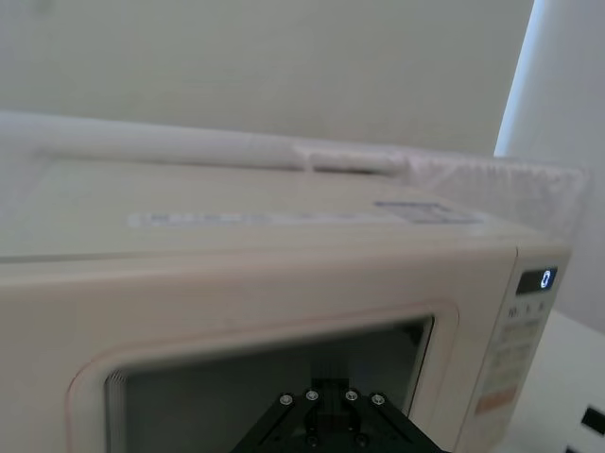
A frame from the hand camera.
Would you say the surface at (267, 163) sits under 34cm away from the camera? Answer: no
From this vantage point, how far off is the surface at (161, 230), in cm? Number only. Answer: 22.2
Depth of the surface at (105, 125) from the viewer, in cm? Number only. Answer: 40.6
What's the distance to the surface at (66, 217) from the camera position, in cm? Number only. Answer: 22.3
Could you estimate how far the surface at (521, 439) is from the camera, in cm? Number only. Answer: 43.8
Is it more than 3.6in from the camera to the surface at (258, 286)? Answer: yes
